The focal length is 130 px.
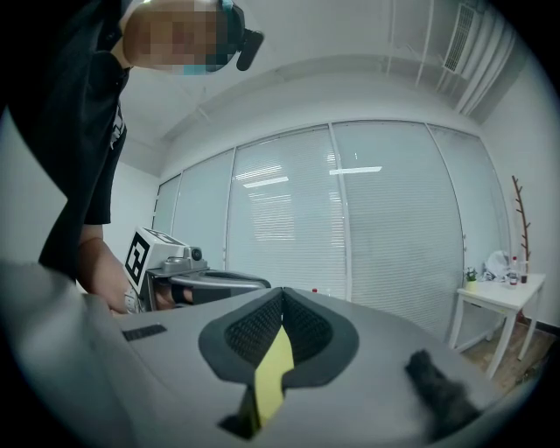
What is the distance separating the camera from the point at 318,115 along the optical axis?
114.9 cm

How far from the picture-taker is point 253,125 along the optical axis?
1.393 m

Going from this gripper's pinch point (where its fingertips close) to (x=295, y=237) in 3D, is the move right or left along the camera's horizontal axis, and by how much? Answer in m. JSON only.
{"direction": "right", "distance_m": 0.115}

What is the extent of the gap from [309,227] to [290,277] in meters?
0.429

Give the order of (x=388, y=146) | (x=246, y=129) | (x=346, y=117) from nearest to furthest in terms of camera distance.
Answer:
(x=388, y=146) → (x=346, y=117) → (x=246, y=129)

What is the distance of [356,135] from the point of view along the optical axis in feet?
3.342

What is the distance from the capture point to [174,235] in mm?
1518

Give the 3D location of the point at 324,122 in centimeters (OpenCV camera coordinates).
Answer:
(42.6, -100.6, 110.3)

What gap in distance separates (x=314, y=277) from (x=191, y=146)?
260.3 cm

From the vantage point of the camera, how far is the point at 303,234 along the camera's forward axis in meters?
1.023

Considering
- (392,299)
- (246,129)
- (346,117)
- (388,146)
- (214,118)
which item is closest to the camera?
(392,299)

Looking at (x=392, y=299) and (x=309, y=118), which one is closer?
(x=392, y=299)

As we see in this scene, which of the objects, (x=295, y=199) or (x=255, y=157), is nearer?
(x=295, y=199)

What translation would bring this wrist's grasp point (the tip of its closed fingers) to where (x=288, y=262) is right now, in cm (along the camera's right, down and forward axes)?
(5.9, 26.9, 91.1)

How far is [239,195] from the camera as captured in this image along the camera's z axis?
127.5 cm

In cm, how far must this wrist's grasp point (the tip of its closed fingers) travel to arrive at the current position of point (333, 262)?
93.4

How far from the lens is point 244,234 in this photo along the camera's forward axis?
1179mm

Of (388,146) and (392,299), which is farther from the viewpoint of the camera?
(388,146)

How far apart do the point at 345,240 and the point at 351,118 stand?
118.7cm

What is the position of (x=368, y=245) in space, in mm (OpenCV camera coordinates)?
(643, 171, 866)

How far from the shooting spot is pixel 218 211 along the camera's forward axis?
1320 mm

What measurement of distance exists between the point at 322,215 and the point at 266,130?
113.8cm

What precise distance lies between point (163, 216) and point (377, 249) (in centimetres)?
279.0

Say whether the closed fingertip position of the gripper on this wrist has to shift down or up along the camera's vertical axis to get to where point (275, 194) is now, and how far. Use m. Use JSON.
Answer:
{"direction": "up", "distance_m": 0.299}

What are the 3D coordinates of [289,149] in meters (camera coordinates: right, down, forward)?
(0.074, -0.722, 1.202)

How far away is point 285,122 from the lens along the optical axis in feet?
4.106

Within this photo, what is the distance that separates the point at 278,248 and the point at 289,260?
131 millimetres
